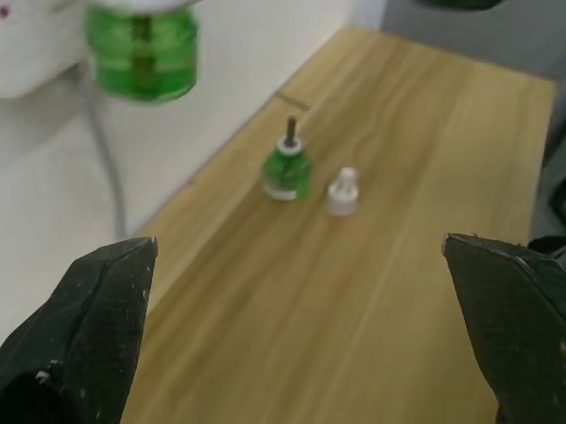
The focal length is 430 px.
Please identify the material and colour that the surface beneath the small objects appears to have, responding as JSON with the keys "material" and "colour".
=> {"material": "wood", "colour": "light brown"}
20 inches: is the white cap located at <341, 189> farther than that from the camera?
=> No.
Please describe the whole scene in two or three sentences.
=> A slightly blurred view looks down on a wood-grained surface beside a white wall, with a small green bottle and a white piece standing near each other. At the upper left, a larger-looking green container with a white top hangs into view near a white object and a grey cord. Two dark gripper fingers extend into the frame from the lower left and lower right.
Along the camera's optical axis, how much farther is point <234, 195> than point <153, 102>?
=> About 7.9 inches.
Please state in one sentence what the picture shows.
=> The picture shows a small green bottle and a small white cap-like piece resting on a tabletop, with two dark gripper fingers in the foreground.
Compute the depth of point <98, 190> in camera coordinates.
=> About 11.3 inches.
